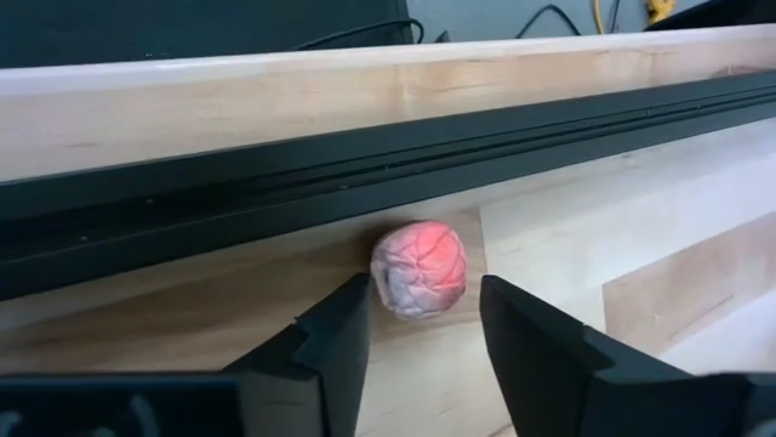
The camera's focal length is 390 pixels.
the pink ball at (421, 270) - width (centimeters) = 2.6
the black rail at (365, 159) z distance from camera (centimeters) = 9.2
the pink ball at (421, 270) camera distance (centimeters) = 10.2
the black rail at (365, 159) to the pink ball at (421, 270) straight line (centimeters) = 3.2
